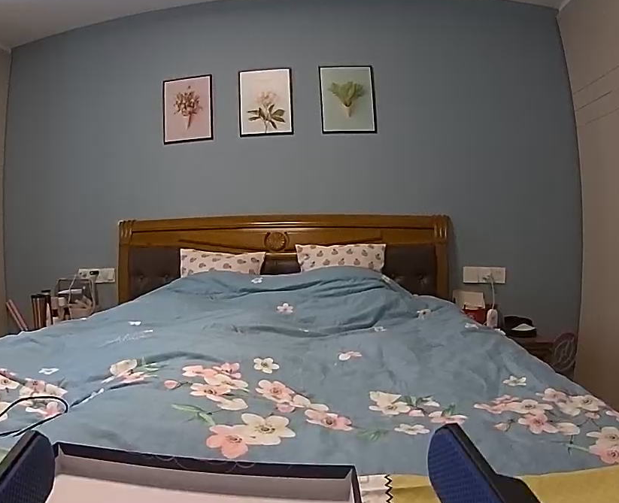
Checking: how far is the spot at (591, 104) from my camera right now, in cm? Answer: 216.7 cm.
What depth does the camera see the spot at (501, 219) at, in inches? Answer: 96.0 in.
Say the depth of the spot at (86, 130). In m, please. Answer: 2.579 m.
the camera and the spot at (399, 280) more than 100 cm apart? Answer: Yes.
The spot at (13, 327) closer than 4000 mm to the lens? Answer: Yes.
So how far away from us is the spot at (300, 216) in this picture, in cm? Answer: 248.7 cm.
